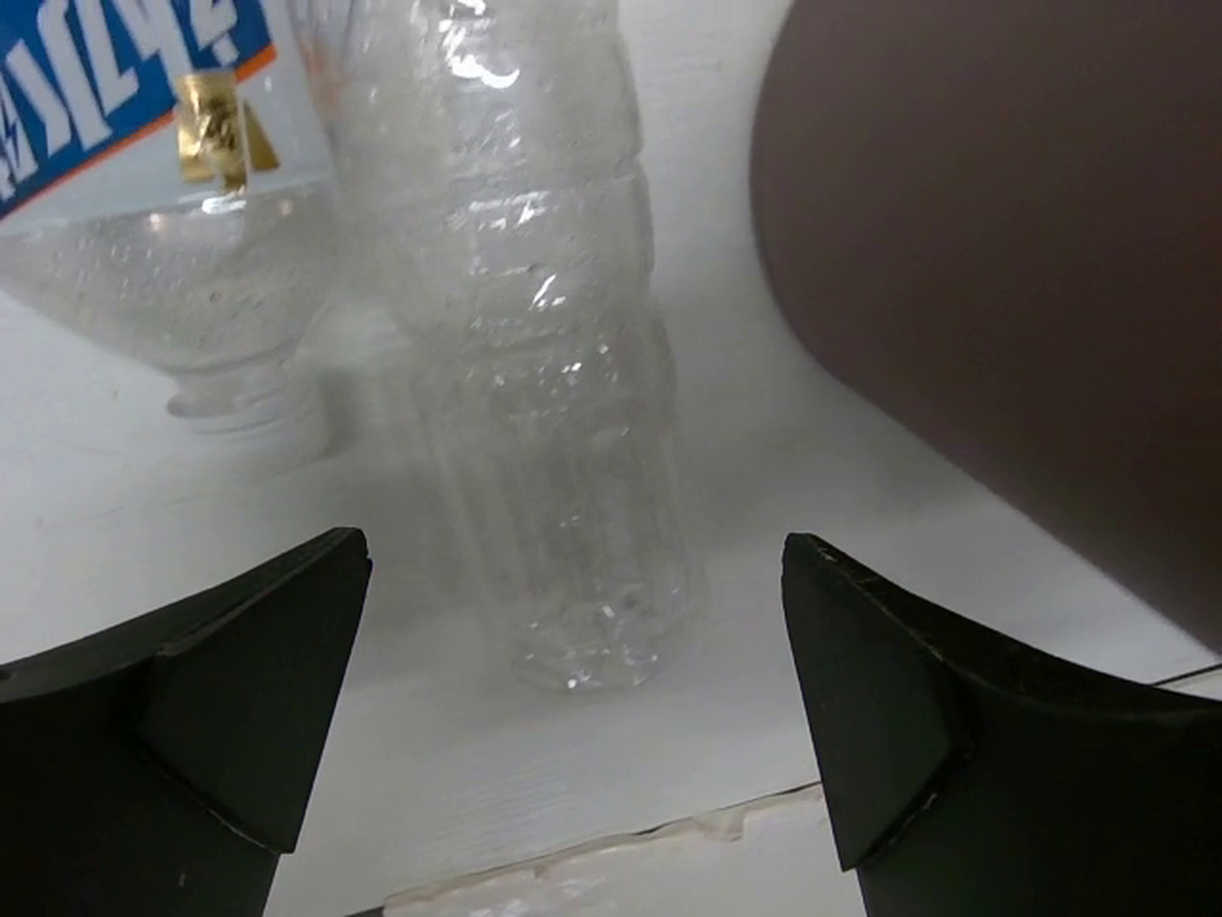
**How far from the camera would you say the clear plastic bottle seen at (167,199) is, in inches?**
4.8 inches.

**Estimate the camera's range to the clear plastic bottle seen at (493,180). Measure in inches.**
5.6 inches.

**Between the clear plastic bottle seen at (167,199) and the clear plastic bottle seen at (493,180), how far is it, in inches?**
2.2 inches.

